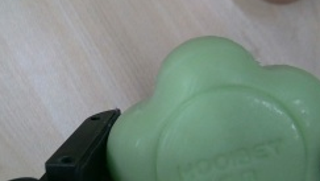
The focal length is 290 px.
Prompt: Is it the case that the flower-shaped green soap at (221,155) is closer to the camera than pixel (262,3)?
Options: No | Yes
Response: Yes

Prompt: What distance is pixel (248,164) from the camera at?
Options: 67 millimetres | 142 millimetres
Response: 67 millimetres

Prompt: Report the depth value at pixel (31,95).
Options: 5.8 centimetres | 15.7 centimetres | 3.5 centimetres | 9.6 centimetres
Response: 15.7 centimetres

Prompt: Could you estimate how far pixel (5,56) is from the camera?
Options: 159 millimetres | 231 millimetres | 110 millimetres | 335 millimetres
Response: 159 millimetres

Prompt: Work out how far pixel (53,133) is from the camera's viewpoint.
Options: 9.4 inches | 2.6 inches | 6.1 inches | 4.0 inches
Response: 6.1 inches

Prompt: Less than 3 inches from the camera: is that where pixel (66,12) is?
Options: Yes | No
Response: No

